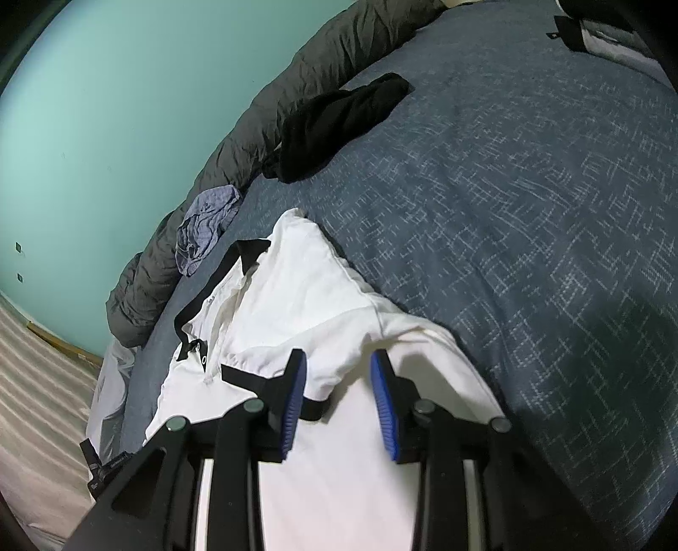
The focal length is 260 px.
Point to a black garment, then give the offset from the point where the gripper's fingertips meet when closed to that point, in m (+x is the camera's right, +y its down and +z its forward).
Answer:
[339, 122], offset (0.003, -0.280, 0.193)

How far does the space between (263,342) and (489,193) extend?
0.209 metres

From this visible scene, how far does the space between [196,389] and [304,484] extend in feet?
0.762

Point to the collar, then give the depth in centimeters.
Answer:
(212, 288), 41.4 centimeters

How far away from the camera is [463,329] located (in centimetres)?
12.2

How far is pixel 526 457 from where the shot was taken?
0.049m

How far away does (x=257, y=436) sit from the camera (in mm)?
72

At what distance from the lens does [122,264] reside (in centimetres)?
105.6

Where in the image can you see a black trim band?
(245, 375)

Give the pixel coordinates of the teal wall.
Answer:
[105, 126]

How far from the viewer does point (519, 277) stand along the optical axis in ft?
0.353

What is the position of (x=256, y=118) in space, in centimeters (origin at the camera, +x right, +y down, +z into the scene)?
(-23.2, -49.5, 60.3)

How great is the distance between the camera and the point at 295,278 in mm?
224

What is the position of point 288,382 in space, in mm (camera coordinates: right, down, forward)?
(-19, 36, 97)

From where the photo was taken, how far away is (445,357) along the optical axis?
11.1 centimetres

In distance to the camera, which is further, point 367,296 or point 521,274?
point 367,296

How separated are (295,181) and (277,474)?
0.418 meters

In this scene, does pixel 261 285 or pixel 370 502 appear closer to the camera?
pixel 370 502

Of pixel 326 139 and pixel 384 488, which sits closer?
pixel 384 488

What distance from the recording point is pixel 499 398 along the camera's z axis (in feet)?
0.304

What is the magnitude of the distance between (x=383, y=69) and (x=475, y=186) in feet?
1.776
